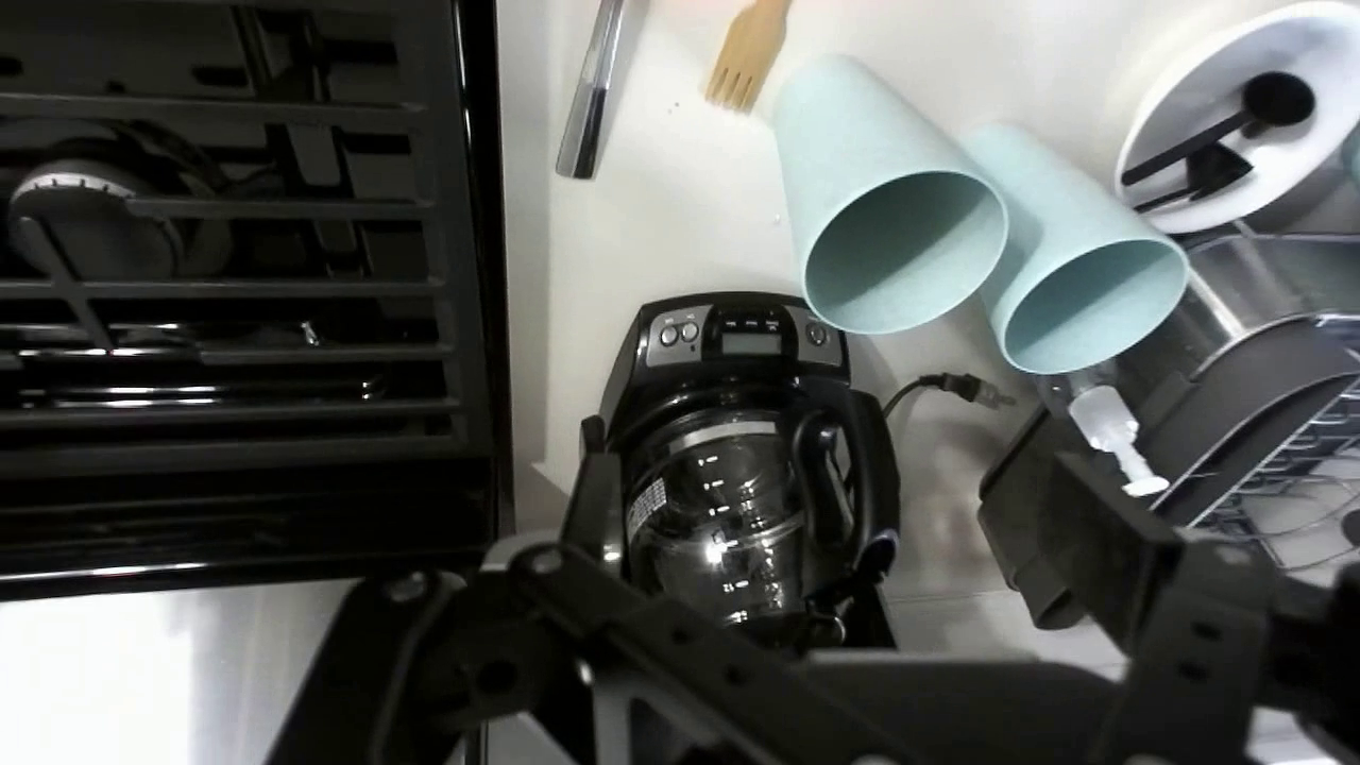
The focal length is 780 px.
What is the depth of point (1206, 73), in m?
0.41
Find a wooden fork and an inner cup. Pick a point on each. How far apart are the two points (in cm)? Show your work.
Wooden fork: at (752, 40), depth ≈ 38.2 cm
Inner cup: at (904, 253), depth ≈ 38.1 cm
Difference across the image ≈ 12.8 cm
Depth difference = 38.2 - 38.1 = 0.1 cm
Straight-line distance = sqrt(difference across the image^2 + depth difference^2) = sqrt(12.8^2 + 0.1^2) = 12.8 cm
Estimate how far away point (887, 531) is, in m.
0.42
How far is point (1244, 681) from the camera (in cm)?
8.3
